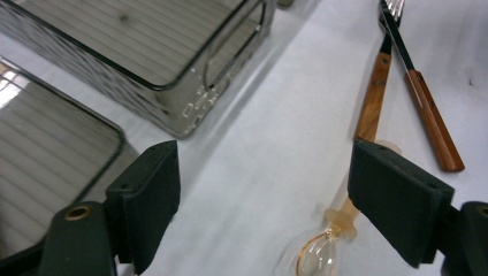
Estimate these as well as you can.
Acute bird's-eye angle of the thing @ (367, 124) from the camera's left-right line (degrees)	68°
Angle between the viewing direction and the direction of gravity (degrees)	23°
